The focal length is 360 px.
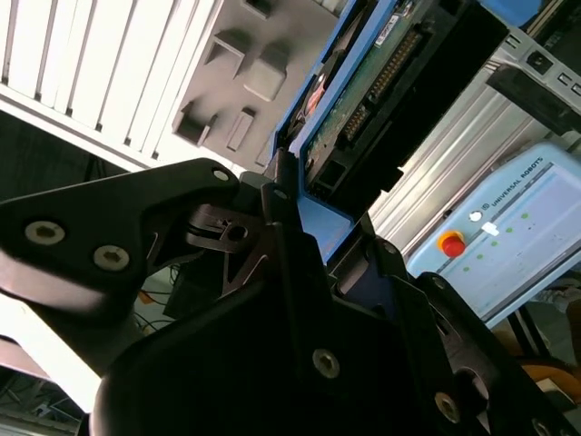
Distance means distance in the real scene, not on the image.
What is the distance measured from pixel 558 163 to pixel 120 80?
21.79 inches

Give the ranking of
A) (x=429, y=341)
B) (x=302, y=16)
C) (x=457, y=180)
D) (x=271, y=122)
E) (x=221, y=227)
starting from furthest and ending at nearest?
1. (x=457, y=180)
2. (x=271, y=122)
3. (x=302, y=16)
4. (x=221, y=227)
5. (x=429, y=341)

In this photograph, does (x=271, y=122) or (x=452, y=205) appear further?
(x=452, y=205)

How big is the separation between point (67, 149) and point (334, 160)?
5.018ft

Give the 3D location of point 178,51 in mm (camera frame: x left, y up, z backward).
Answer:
(132, 195, -424)

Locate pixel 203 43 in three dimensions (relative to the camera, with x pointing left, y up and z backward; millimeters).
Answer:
(100, 201, -419)

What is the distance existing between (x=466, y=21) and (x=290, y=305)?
0.318 ft

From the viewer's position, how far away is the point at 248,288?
0.09 metres

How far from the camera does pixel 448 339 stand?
0.364ft

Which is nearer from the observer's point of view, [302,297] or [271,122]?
[302,297]

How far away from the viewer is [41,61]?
1.427 ft

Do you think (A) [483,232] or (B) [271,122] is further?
(A) [483,232]

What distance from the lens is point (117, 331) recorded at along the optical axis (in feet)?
0.23

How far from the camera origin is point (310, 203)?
13.2cm

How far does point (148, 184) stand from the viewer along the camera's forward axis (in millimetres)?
93

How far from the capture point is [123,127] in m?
0.48

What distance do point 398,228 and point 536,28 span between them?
293mm

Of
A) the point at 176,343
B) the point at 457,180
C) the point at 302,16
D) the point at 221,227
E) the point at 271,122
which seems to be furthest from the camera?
the point at 457,180

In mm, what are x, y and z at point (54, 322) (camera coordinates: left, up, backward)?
(44, -20, -67)

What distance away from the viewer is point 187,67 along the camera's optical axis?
43.4 centimetres

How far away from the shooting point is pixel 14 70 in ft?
1.45

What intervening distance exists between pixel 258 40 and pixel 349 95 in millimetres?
320

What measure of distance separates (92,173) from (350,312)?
1374mm
